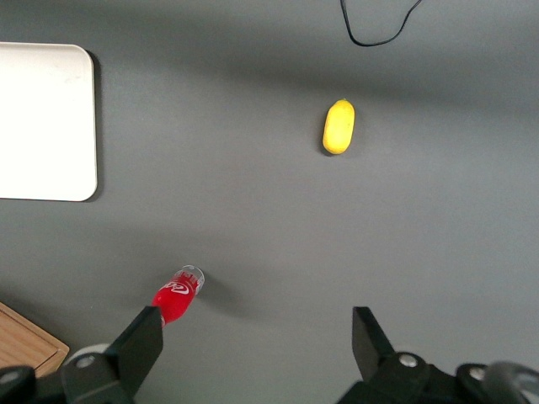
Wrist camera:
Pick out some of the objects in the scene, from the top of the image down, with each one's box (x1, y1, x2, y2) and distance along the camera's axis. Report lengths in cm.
1. yellow plastic fruit: [323, 99, 355, 154], 50.8 cm
2. red soda bottle: [152, 265, 205, 327], 49.0 cm

